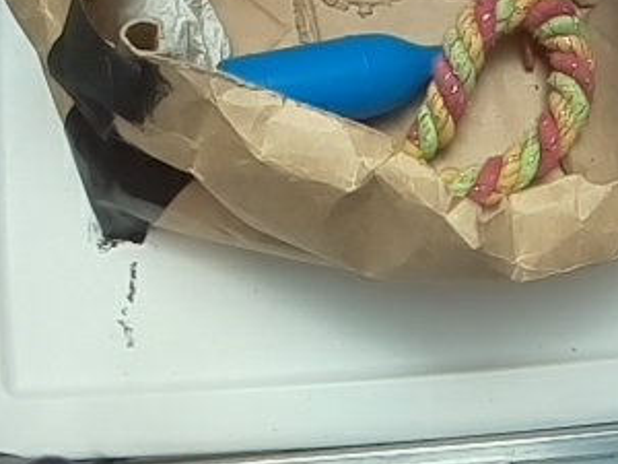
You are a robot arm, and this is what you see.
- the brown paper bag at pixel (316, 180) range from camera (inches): 7.3
